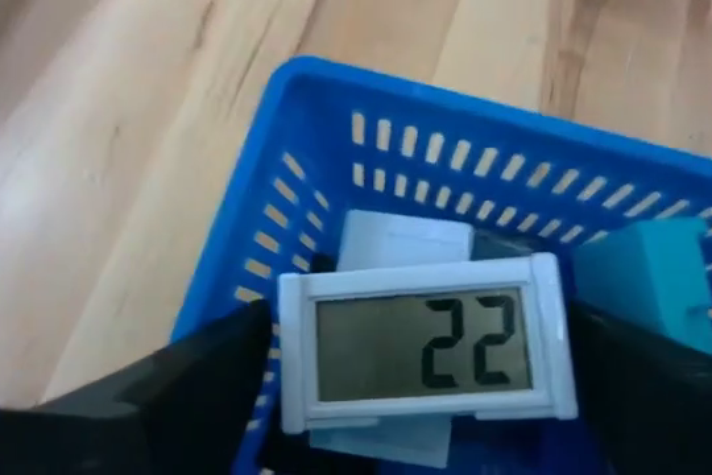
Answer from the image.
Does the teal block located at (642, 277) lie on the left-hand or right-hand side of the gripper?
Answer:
To center on the teal block located at (642, 277), the arm must translate right.
